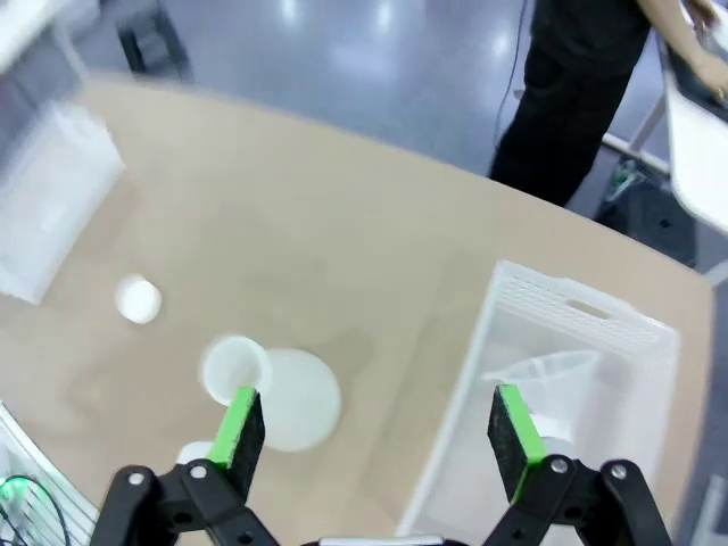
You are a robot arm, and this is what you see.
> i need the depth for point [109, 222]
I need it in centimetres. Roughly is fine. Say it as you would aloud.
fifty-two centimetres
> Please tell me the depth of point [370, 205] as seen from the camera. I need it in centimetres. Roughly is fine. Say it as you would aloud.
fifty centimetres
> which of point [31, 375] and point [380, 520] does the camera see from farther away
point [31, 375]
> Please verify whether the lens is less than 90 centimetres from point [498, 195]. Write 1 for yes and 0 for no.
1
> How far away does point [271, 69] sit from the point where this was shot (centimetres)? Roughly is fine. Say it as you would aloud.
one hundred eighty-five centimetres
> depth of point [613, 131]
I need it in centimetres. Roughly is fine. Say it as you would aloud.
one hundred seventy centimetres
